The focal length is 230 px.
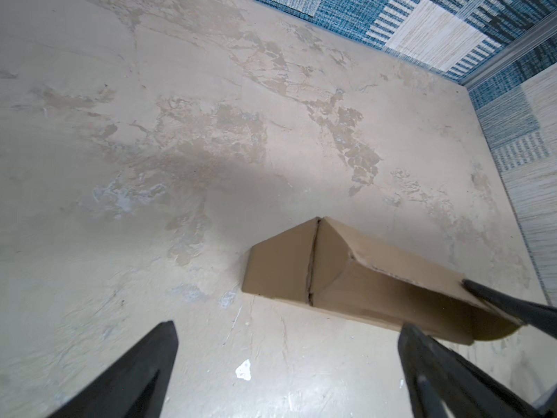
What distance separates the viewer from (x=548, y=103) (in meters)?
0.56

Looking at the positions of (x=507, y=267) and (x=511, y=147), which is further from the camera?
(x=511, y=147)

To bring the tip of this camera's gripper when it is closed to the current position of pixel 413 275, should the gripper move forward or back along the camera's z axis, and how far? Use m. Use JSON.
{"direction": "forward", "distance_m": 0.033}

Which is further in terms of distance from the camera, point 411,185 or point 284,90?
point 411,185

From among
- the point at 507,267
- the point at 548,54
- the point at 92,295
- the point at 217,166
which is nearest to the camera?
the point at 92,295

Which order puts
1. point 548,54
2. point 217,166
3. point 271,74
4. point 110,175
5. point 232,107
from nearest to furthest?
point 110,175, point 217,166, point 232,107, point 271,74, point 548,54

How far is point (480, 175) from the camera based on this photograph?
57.4cm

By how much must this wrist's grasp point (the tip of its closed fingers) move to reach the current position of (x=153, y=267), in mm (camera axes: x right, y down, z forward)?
(-129, 8, 149)

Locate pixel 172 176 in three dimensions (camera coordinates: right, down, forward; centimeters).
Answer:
(-12.3, -3.6, 27.6)

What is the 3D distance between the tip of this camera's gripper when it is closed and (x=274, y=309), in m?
0.20

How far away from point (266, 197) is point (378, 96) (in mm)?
353

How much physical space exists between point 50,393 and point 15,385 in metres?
0.02

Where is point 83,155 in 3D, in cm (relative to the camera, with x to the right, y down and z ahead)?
(-20.0, -5.1, 24.6)

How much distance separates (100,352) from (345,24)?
0.66m

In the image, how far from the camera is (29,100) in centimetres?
24.0

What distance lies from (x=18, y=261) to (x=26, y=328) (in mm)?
53

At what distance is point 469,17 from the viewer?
0.53 metres

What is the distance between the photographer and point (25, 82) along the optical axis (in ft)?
0.80

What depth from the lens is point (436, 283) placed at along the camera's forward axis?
131 mm

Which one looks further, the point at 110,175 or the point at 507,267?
the point at 507,267

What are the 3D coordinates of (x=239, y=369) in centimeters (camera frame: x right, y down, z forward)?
(-4.0, 15.6, 25.1)

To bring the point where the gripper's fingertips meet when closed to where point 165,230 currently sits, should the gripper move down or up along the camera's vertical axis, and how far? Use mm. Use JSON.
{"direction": "up", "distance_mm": 26}

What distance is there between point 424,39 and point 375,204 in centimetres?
47.3

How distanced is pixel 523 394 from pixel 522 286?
0.21 metres

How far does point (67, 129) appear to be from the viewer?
0.25 metres

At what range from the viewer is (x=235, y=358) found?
0.25 meters

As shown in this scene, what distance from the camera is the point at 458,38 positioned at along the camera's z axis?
0.57m
